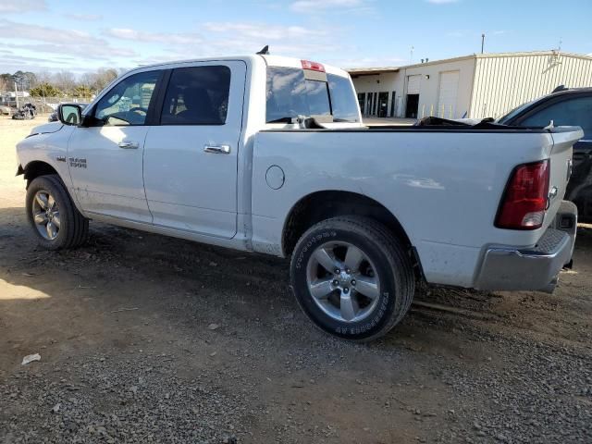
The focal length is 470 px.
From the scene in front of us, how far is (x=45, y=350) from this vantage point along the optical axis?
3.27m

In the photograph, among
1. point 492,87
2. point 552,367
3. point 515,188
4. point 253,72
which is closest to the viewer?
point 515,188

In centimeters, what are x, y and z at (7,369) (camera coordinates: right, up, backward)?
(-185, -95, -302)

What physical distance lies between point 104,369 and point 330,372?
146cm

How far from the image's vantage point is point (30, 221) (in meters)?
5.51

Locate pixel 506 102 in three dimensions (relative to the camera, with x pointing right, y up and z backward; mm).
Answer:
(12653, 7203, -28312)

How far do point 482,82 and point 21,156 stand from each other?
27.3 m

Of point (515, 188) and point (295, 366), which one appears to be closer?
point (515, 188)

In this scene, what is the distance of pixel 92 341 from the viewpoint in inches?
133

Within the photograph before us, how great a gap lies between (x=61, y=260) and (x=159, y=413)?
312 cm

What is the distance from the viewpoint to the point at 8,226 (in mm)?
6430

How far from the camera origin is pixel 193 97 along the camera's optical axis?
4066 mm

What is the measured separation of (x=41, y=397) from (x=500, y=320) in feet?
10.7

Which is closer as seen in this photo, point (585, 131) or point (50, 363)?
point (50, 363)

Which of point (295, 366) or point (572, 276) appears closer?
point (295, 366)

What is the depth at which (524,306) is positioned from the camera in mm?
3971

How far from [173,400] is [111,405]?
34 cm

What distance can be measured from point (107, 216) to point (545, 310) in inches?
164

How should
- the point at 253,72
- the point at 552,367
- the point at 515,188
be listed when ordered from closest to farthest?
the point at 515,188 → the point at 552,367 → the point at 253,72

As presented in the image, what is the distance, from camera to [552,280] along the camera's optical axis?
2.92 metres

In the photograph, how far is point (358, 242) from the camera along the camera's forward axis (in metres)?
3.15

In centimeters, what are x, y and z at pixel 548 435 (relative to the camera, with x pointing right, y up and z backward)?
(130, -110, -244)

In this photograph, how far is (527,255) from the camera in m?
2.66
